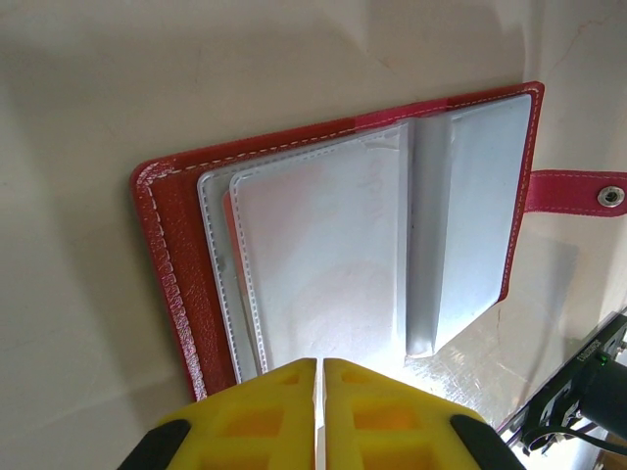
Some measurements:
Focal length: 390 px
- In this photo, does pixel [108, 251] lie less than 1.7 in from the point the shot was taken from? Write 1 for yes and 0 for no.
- 0
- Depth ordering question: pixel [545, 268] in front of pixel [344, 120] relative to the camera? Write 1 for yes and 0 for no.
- 0
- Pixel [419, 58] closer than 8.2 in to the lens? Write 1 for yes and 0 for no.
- 1
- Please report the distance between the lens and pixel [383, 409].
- about 2.8 in
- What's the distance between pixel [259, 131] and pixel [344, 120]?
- about 1.0 in
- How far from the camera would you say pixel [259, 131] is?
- about 3.6 in
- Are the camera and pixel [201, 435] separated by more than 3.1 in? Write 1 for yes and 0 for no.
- 0
